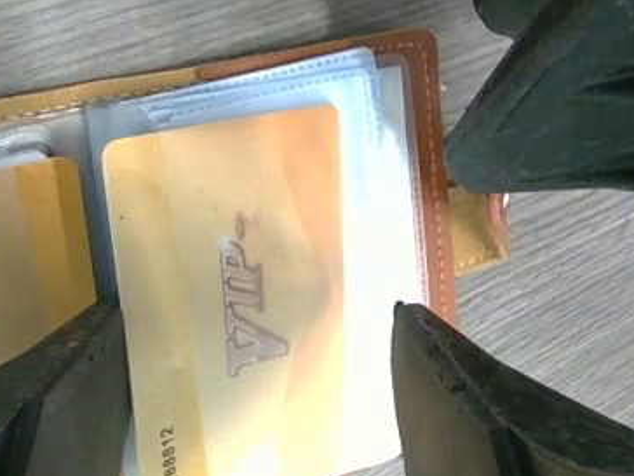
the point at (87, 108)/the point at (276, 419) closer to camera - The point at (87, 108).
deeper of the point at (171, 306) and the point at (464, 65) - The point at (464, 65).
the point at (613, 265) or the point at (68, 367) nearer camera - The point at (68, 367).
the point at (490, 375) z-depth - 0.10 metres.
